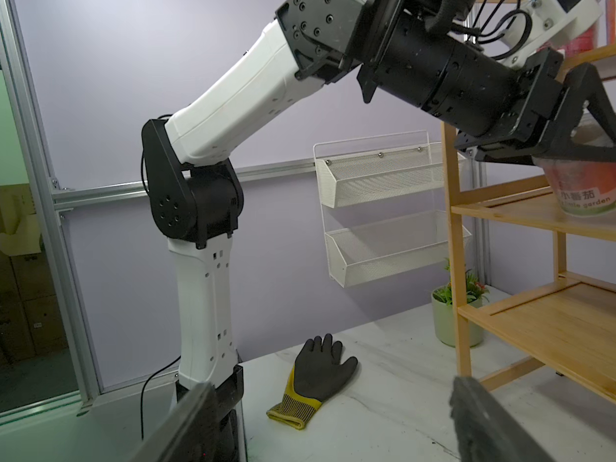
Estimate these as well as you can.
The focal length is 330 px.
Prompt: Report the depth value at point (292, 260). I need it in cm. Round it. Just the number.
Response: 84

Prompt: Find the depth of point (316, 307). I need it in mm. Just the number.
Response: 873

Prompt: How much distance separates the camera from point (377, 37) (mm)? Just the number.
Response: 251

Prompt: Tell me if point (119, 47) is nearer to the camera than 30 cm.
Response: no

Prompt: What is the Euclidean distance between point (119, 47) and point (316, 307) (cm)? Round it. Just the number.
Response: 69

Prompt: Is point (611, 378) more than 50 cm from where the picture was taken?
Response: no

